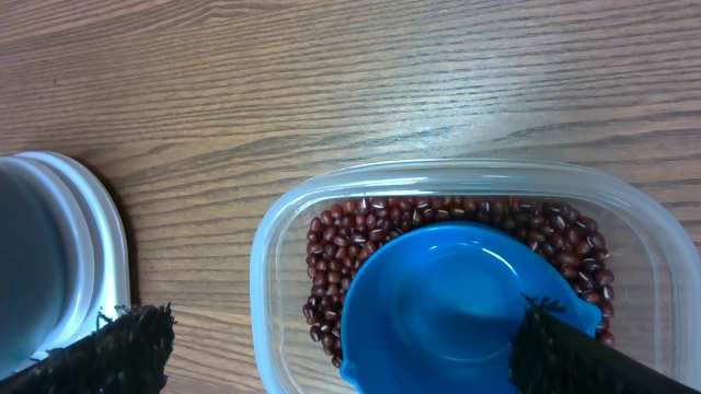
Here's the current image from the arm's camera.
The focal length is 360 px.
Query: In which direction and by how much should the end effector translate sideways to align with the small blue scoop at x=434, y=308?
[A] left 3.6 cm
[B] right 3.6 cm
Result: B
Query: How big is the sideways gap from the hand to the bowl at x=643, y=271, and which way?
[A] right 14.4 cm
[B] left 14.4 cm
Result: A
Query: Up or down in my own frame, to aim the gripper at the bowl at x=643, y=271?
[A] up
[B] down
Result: B
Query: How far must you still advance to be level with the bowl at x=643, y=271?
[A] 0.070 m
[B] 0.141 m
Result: A
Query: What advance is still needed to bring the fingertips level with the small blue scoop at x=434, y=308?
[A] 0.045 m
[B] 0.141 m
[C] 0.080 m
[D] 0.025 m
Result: A
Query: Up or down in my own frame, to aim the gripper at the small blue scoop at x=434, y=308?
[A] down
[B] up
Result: A
